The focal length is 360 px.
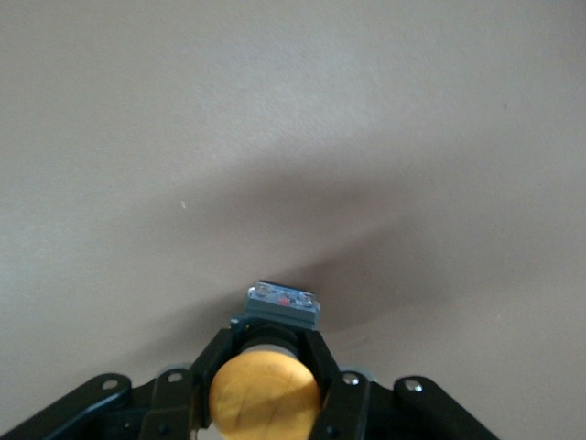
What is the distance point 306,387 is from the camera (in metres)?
0.12

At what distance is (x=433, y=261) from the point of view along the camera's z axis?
0.628 ft

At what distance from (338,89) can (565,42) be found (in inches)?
4.39

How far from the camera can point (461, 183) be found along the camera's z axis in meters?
0.18

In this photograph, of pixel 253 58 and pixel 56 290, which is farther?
pixel 56 290

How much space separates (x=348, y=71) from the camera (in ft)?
0.58

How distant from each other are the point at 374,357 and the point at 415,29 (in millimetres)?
175

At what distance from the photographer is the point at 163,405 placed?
9.4cm

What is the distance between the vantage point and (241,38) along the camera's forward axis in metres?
0.17

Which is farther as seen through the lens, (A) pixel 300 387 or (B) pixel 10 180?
(B) pixel 10 180

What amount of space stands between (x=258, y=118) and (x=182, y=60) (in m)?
0.05

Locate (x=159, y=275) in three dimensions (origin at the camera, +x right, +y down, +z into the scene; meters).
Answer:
(-0.075, 0.030, 0.197)

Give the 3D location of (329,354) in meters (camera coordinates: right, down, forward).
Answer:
(0.013, 0.051, 0.137)

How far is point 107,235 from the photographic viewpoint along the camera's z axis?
19.4 centimetres

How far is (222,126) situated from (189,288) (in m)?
0.09

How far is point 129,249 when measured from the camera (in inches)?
7.67

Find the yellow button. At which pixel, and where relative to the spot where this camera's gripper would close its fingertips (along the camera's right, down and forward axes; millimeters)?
[266, 393], offset (1, -1, -44)

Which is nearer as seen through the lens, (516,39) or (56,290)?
(516,39)
